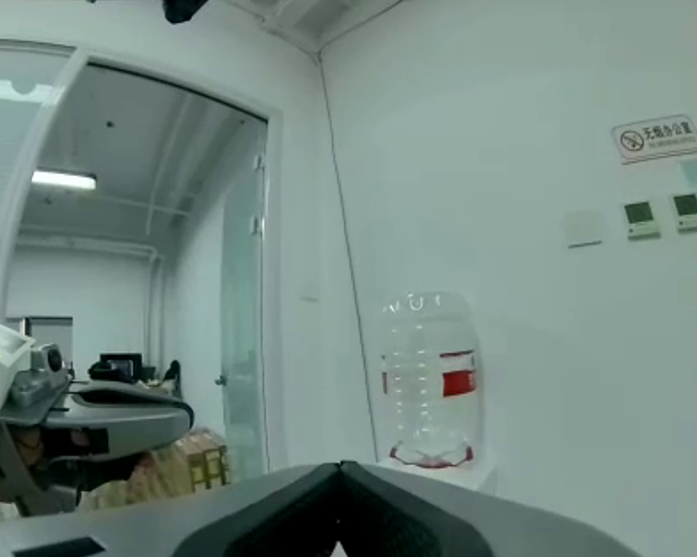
Q: depth from camera for the bottle located at x=430, y=376
[feet]
A: 2 feet
Q: Can you tell how far the point at x=140, y=375 is from the camera? [feet]
A: 10 feet
Q: i need the depth for the point at x=156, y=339
[feet]
A: 12 feet
